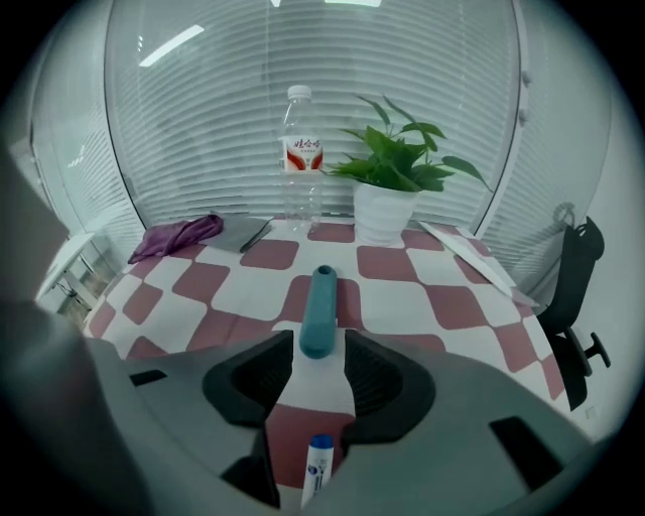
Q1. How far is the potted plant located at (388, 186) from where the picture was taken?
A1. Roughly 17.9 cm

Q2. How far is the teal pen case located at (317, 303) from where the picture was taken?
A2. Roughly 14.6 cm

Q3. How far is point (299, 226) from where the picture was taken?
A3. Roughly 27.7 cm

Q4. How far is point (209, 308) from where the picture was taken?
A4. Roughly 15.2 cm

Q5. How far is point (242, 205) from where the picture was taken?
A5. Roughly 34.9 cm

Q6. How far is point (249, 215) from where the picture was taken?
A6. Roughly 35.5 cm

